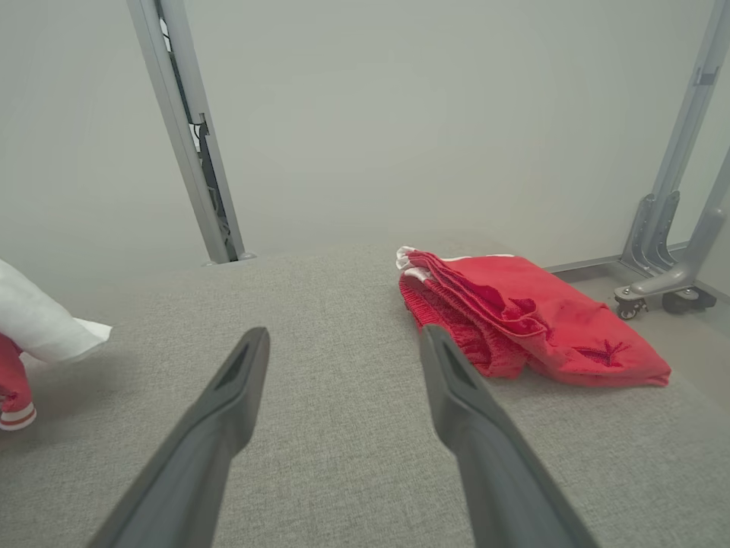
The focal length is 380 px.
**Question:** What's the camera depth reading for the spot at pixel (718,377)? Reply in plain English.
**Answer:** The range from the camera to the spot at pixel (718,377) is 71.1 centimeters.

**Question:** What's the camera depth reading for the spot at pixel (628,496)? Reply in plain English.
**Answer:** The range from the camera to the spot at pixel (628,496) is 19.1 centimeters.

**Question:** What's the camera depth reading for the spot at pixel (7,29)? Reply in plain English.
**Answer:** The range from the camera to the spot at pixel (7,29) is 50.3 centimeters.

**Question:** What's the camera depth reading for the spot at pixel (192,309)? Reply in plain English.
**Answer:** The range from the camera to the spot at pixel (192,309) is 35.5 centimeters.

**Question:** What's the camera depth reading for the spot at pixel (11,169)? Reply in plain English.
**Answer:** The range from the camera to the spot at pixel (11,169) is 57.7 centimeters.

